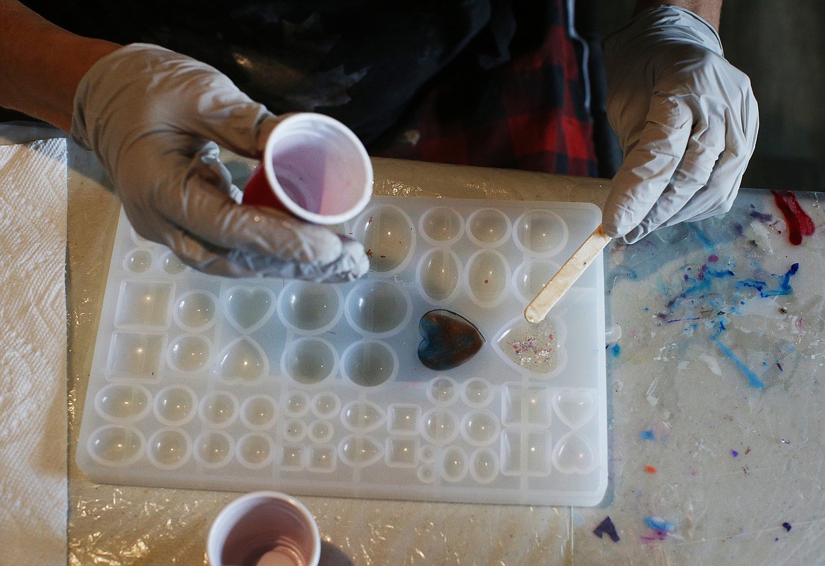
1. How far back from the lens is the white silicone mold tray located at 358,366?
Approx. 0.481 metres.
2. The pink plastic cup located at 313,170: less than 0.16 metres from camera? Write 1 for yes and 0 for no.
0
